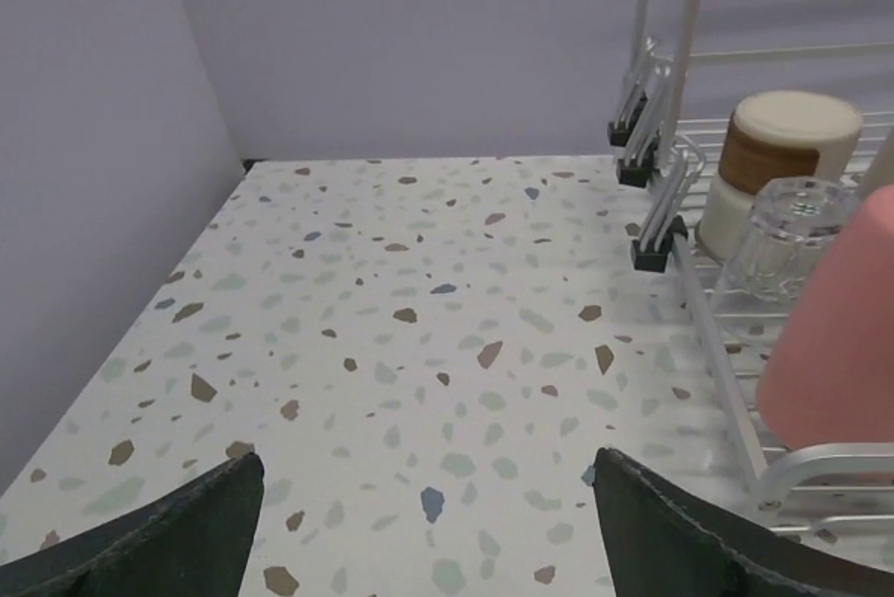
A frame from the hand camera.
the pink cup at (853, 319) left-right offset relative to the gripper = 0.156 m right
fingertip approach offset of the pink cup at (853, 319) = 0.078 m
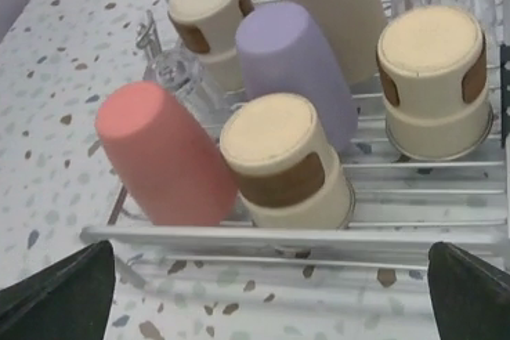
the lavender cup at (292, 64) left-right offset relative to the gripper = 0.012 m right
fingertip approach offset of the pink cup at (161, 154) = 0.166 m
